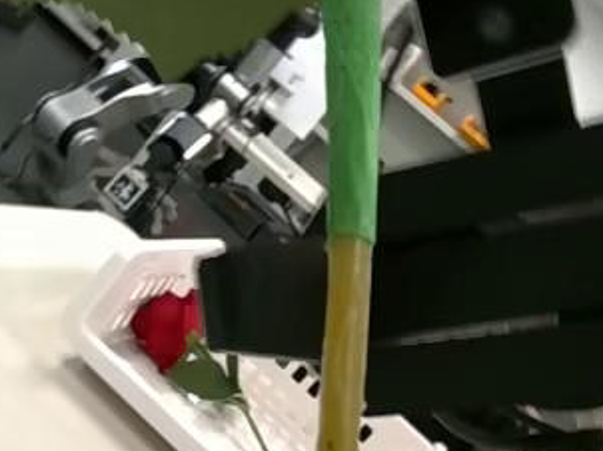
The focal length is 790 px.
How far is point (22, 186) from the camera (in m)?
2.623
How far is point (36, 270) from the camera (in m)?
0.826
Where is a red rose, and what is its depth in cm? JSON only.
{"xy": [162, 330], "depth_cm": 78.2}
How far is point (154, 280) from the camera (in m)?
0.794
